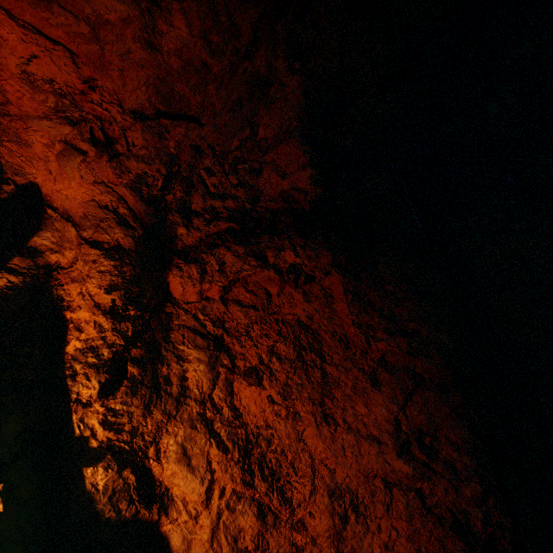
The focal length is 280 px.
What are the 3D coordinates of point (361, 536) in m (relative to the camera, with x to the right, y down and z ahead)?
(0.62, 1.90, 2.03)

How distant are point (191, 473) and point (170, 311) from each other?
143cm

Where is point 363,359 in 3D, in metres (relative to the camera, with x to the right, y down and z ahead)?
(0.79, 0.75, 2.50)

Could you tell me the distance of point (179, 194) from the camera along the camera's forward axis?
2.92 metres

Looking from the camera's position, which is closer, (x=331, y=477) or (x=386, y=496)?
(x=386, y=496)

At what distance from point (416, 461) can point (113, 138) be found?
11.9 feet

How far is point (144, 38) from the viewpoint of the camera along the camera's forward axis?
6.48 ft

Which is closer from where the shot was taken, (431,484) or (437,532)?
(437,532)

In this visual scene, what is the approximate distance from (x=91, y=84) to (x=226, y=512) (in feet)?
11.5

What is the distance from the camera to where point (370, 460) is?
7.20 feet

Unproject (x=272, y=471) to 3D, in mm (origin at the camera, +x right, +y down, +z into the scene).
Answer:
(-33, 1638, 2324)

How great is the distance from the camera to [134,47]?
200 cm

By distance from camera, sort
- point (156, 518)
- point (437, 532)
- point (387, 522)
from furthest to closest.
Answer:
point (156, 518) > point (387, 522) > point (437, 532)

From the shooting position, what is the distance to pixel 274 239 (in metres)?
2.95

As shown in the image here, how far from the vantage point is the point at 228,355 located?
104 inches

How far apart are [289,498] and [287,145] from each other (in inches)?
127

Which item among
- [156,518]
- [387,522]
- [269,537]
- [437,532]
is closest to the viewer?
[437,532]

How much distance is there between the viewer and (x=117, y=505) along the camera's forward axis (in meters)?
2.21

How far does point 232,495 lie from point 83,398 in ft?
4.87

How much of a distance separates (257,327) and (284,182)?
1.58m

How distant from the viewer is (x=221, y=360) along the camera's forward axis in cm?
262

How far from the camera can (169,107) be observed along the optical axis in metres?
2.42
